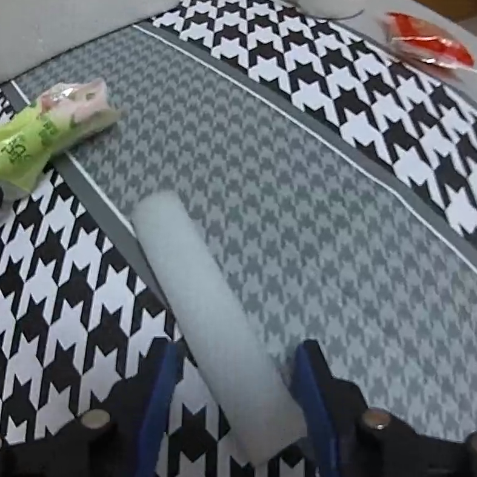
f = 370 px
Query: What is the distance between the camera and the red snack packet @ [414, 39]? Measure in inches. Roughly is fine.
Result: Looks like 8 in.
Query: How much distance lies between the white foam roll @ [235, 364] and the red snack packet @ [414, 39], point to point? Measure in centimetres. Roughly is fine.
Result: My estimate is 25 cm.
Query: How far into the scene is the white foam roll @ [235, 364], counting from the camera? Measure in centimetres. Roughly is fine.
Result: It's about 12 cm away.
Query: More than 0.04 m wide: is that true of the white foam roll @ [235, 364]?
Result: No.
